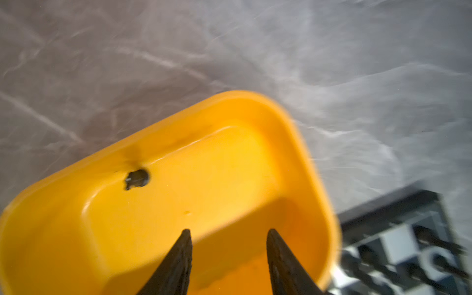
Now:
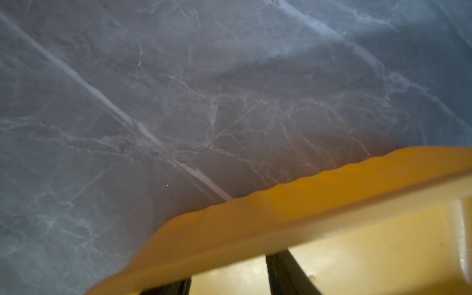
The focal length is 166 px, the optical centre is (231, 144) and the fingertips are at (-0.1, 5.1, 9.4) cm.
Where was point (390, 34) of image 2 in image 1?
[207, 62]
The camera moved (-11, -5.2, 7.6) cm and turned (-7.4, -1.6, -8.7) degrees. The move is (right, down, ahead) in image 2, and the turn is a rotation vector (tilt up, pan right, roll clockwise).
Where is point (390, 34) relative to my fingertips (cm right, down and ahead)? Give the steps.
Same point in image 1: (207, 62)
Lens distortion: small
Corrected for the turn = (207, 62) rotated by (7.4, 1.6, 8.7) degrees = (225, 31)
Parallax in x = 225 - 390 = -165 px
Pixels from centre = 225 - 231 = -6 px
Depth = (focal length · move right - pixels from centre · move ahead) / parallax = (166 · (-11) - (-6) · 7.6) / (-165) = (-1826 - (-45.6)) / (-165) = -1780.4 / (-165) = 10.8 cm
Right of the camera ≈ 10.4 cm
Down from the camera ≈ -6.7 cm
From the fingertips = (right, down, depth) - fingertips = (10.4, -6.7, 10.8) - (-0.1, 5.1, 9.4) = (10.5, -11.8, 1.4) cm
Would closing now pinch that exact spot? no
